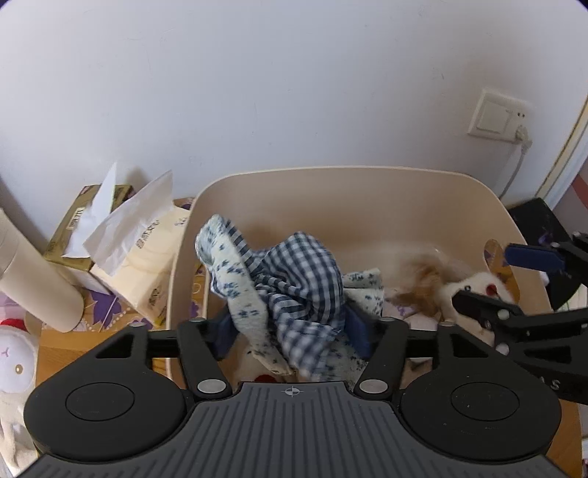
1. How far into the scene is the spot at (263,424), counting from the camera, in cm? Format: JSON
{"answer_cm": 5.0}
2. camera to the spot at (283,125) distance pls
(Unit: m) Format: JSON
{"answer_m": 0.321}
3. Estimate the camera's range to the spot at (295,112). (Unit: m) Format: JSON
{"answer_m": 0.310}
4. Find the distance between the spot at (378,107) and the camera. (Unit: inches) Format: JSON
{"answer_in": 12.9}
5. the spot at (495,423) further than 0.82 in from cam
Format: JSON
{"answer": true}
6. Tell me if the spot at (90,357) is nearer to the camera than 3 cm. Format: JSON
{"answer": false}
